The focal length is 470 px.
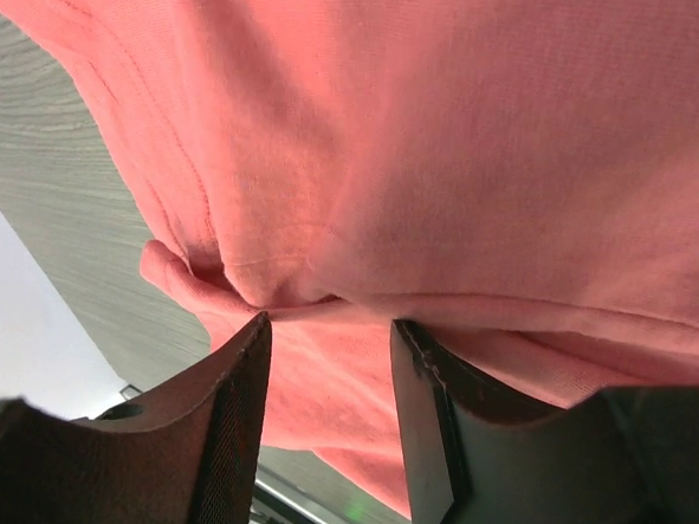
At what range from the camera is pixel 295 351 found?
192mm

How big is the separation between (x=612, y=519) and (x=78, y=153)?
0.840 feet

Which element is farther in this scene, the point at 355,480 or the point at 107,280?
the point at 107,280

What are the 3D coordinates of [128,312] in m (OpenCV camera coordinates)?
(-0.160, 0.037, 0.333)

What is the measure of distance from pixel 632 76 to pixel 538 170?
0.079 feet

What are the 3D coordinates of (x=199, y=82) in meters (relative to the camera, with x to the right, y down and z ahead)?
(-0.041, -0.049, 0.127)

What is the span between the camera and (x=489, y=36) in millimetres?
86

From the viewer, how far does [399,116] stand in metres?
0.11

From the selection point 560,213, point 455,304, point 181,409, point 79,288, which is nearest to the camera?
point 181,409

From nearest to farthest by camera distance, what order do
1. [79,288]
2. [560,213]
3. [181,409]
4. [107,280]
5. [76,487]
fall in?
[76,487] → [181,409] → [560,213] → [107,280] → [79,288]

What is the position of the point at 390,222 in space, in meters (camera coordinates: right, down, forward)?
(0.011, -0.010, 0.121)

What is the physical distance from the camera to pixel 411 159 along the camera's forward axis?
109 millimetres

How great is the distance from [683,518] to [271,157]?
0.12m

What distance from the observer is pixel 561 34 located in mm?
80

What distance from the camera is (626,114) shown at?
82 millimetres

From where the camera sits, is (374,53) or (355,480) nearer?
(374,53)

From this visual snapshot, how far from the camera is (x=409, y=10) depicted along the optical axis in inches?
3.67

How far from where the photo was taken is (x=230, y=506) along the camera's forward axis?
0.09 metres

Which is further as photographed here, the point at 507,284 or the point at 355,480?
the point at 355,480

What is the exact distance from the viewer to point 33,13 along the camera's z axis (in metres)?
0.16

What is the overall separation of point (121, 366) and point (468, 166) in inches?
17.48

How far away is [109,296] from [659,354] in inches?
13.36

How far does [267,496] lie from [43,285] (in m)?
0.28
